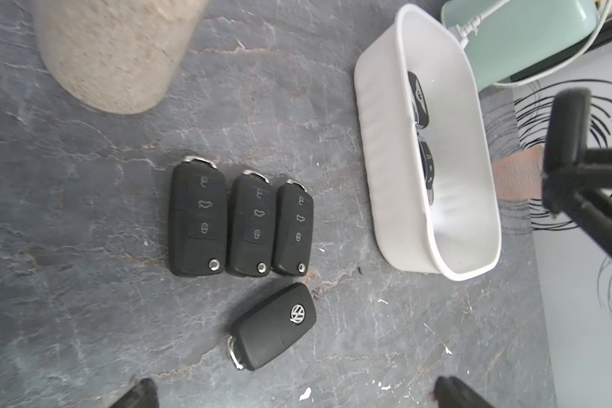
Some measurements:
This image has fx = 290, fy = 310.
Question: Does moving the white storage box at (x=444, y=238) to the image centre require decreasing its x-coordinate?
Answer: yes

Question: Should someone who says the black car key at (x=199, y=185) appears left of the gripper in the wrist camera view be corrected?
Answer: no

